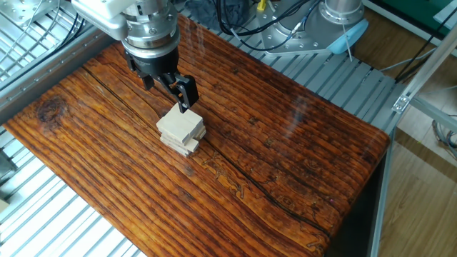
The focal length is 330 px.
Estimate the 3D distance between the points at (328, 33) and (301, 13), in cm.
9.9
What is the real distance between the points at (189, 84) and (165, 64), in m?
0.053
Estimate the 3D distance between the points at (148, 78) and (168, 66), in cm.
12.5
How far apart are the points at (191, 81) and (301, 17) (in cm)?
51.1
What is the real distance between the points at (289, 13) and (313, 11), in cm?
7.8
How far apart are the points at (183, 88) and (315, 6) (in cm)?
53.3
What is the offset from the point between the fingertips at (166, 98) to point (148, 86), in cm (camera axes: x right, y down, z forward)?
-3.7, -2.3, 0.6
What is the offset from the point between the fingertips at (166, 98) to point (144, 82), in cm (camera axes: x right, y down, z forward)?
-4.0, -2.9, -1.3
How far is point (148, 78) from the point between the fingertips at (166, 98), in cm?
5.2
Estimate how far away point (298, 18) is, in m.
0.926
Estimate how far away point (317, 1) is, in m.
0.886
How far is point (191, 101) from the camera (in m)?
0.578
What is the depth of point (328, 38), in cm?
87.9
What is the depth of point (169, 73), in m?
0.540
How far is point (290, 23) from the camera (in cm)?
97.1
